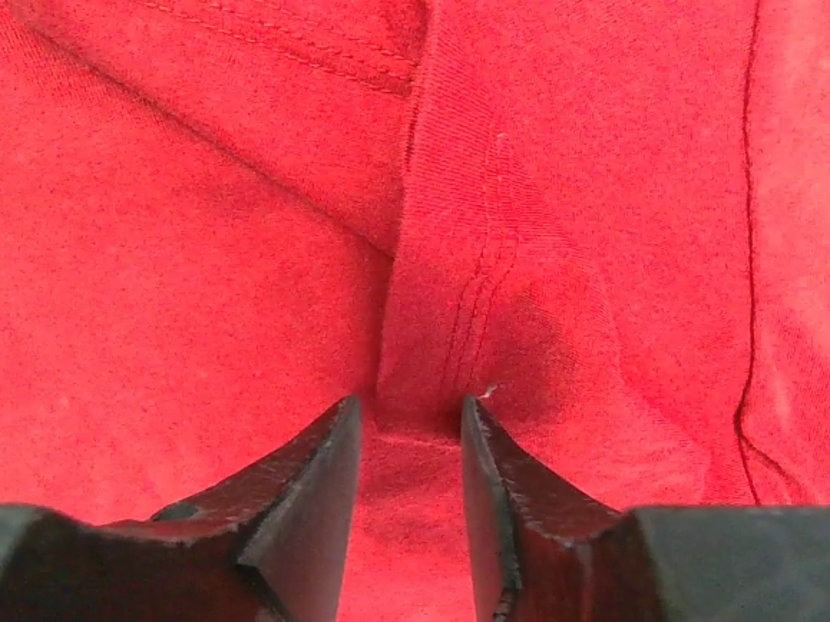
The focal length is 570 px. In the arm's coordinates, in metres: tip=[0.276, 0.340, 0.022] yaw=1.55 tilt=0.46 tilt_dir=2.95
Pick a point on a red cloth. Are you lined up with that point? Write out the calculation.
Red cloth: at (242, 214)
Where the gripper would land: (408, 406)
Gap right in the picture ≈ -0.037 m
Gap up in the picture ≈ 0.052 m
Picture right, in the arm's axes = (cos(yaw), sin(yaw)) = (cos(1.55), sin(1.55)) = (0.021, 1.000)
Picture up, in the arm's axes = (-sin(yaw), cos(yaw)) = (-1.000, 0.021)
Move = gap right * picture right + gap up * picture up = -0.037 * (0.021, 1.000) + 0.052 * (-1.000, 0.021) = (-0.053, -0.036) m
New position = tip + move = (0.276, 0.340) + (-0.053, -0.036) = (0.223, 0.304) m
Distance to move = sqrt((-0.053)^2 + (-0.036)^2) = 0.064 m
Lined up (within 0.02 m)? 0.064 >= 0.02, so no
